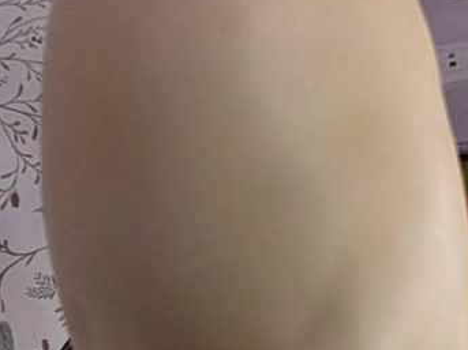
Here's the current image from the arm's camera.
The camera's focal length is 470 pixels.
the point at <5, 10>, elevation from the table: 0.0 cm
